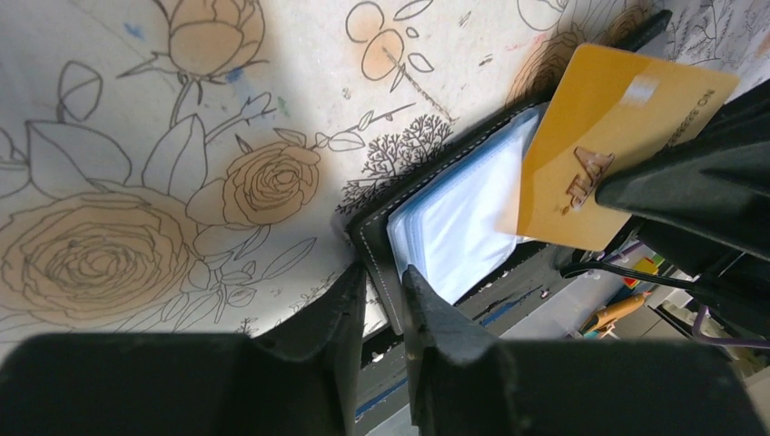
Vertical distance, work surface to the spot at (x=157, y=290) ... 0.0 centimeters
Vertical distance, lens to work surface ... 7.9 centimeters
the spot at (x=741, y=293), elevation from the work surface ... 9.8 centimeters
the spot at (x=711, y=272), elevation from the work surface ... 7.6 centimeters
